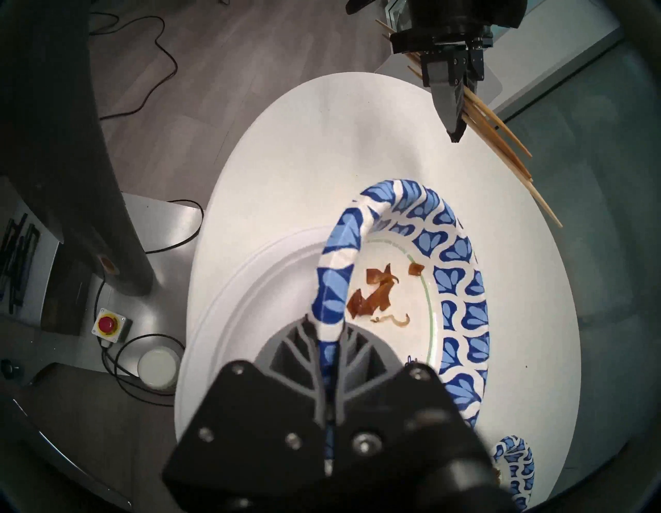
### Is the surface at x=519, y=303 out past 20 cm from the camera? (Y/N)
Y

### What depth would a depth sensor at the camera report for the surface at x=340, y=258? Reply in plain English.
Depth: 10.7 cm.

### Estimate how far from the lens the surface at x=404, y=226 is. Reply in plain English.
Looks like 17.4 cm.

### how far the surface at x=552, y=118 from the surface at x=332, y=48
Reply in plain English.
Around 173.2 cm.

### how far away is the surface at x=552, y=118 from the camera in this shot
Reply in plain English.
Roughly 81.5 cm.

